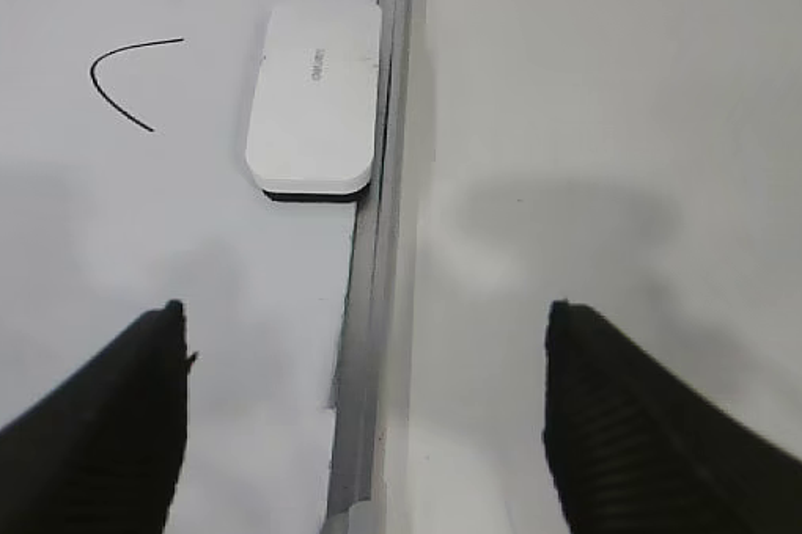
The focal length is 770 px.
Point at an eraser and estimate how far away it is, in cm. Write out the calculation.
Pixel: (316, 117)
Edges: (253, 93), (376, 100)
Span in the image = sqrt((376 - 253)^2 + (100 - 93)^2) = 123 px
True span: about 6.4 cm
Depth = focal length * true span / span in the image = 770 * 6.4 / 123 = 40.1 cm
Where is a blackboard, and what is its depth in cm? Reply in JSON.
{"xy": [54, 256], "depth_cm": 36.4}
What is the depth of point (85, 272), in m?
0.359
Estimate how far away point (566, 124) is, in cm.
41.7
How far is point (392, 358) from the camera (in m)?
0.339
